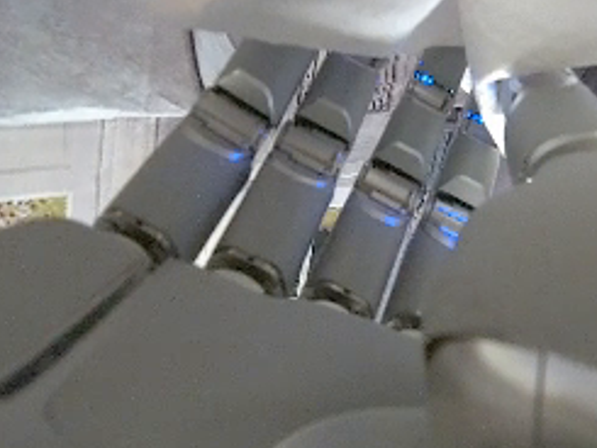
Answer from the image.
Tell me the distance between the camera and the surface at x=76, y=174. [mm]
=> 556 millimeters
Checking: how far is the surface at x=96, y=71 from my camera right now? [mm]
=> 520 millimeters
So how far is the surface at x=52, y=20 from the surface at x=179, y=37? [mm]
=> 105 millimeters
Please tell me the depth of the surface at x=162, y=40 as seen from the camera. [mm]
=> 537 millimeters
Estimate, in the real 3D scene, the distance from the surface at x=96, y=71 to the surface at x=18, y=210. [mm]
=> 131 millimeters
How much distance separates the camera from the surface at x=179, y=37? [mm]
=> 545 millimeters
